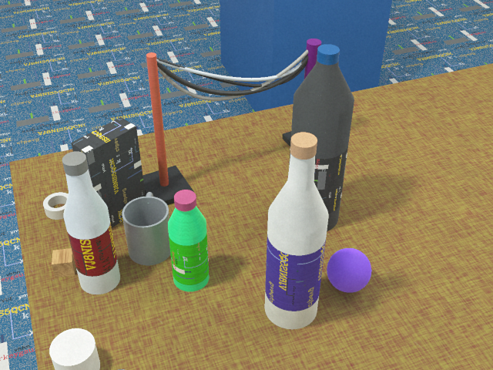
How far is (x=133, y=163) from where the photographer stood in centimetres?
100.8

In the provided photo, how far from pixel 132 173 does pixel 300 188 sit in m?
0.37

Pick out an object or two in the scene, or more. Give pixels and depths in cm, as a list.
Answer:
- cube (63, 263): 94.1 cm

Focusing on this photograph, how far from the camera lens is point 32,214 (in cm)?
106.4

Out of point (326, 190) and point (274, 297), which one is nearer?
point (274, 297)

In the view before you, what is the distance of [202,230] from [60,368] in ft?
0.83

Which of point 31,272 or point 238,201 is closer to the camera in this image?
point 31,272

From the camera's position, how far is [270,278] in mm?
845

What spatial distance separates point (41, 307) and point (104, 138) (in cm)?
26.4

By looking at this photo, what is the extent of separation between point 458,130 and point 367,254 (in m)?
0.41

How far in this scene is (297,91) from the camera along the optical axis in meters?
0.91

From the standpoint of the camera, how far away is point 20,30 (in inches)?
116.15

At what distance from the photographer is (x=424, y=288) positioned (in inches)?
37.19

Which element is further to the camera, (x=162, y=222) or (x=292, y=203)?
(x=162, y=222)

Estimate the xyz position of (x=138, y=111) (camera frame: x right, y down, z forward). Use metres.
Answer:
(-0.418, -0.284, 2.437)

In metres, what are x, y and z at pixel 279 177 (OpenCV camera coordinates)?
(0.059, -0.013, 1.142)

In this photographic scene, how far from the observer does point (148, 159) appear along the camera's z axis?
118.2 cm

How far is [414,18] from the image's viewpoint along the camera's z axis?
120.67 inches
